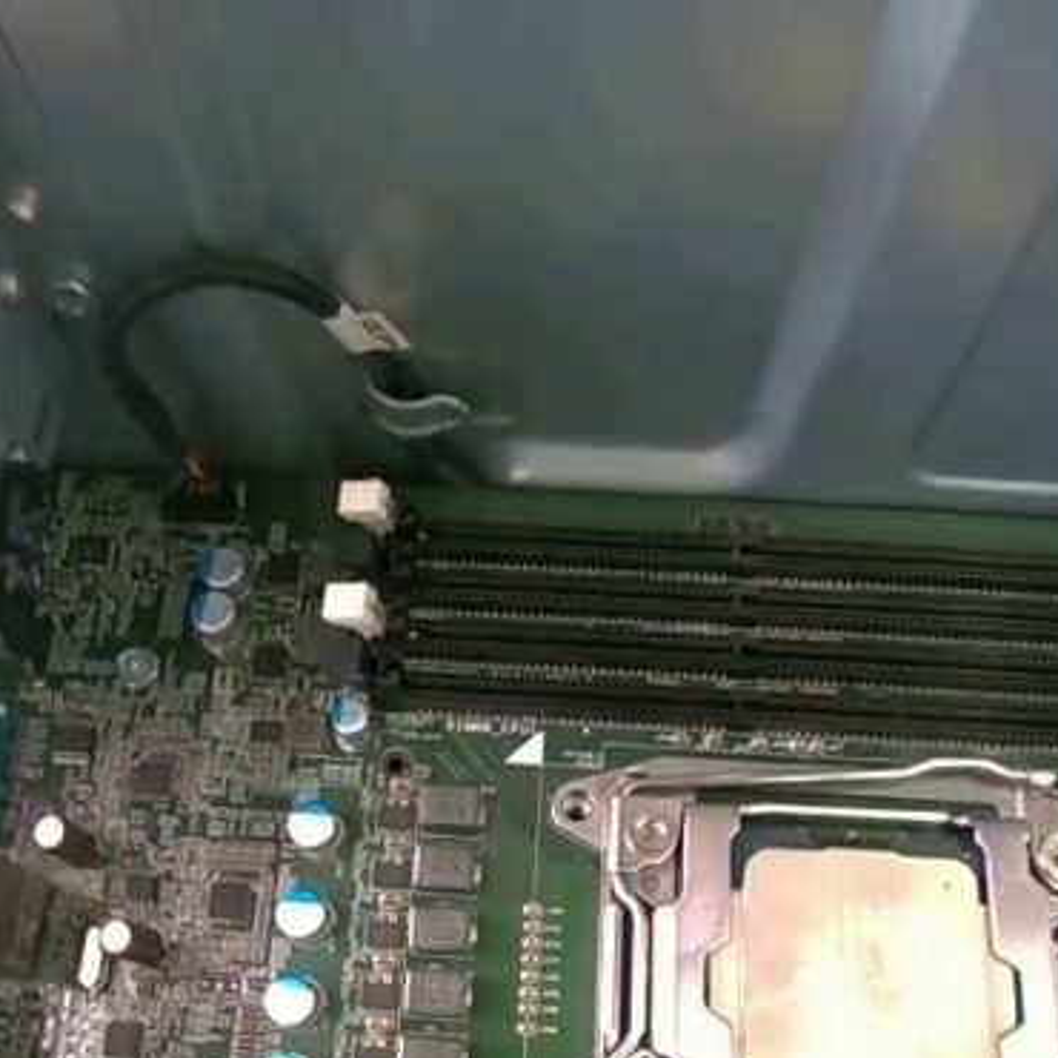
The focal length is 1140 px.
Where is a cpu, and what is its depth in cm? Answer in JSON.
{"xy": [859, 987], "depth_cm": 18.0}
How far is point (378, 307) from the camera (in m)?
0.179
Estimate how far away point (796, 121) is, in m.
0.140
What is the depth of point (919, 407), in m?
0.191
